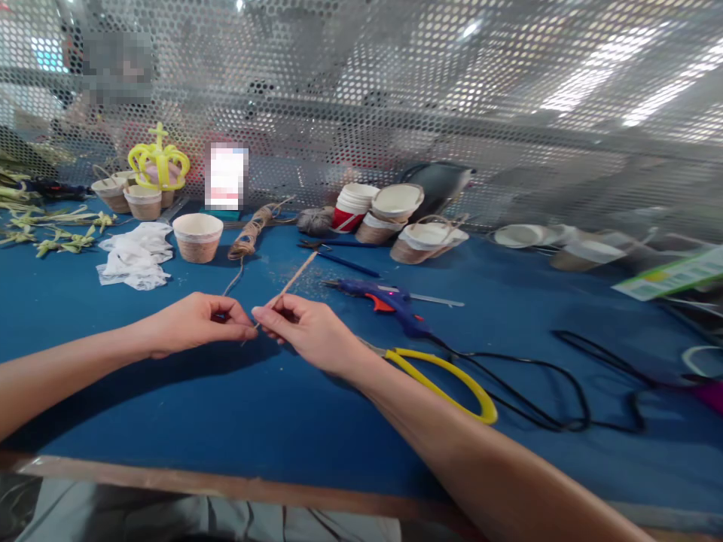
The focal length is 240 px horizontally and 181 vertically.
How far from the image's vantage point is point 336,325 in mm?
225

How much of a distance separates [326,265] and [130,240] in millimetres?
329

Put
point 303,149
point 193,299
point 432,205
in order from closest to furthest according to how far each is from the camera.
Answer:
point 193,299 → point 303,149 → point 432,205

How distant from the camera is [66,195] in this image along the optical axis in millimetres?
291

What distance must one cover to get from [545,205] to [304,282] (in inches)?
25.76

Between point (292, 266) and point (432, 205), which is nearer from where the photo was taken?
point (292, 266)

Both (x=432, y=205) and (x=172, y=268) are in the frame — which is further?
(x=432, y=205)

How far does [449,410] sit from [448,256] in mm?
446

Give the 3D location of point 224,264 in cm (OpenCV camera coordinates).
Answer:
(-20.2, -1.5, 34.4)

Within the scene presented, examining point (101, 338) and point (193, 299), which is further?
point (193, 299)

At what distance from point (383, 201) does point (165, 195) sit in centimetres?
43.1

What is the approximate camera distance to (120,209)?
325mm

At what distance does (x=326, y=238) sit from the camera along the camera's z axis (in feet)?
1.709

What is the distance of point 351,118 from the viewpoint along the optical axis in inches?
17.87

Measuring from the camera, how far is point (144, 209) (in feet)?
1.077

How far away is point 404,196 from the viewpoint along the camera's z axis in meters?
0.512

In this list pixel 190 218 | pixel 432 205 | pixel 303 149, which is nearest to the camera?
pixel 190 218

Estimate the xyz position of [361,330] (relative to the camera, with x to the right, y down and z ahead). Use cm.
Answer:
(-0.2, 10.1, 34.9)

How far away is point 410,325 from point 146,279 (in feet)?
1.151

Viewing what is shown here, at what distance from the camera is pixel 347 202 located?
1.672 feet

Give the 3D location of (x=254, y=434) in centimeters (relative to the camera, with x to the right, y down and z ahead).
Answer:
(-8.4, 19.0, 19.6)

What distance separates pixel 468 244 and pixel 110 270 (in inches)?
28.51

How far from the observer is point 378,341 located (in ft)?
1.113
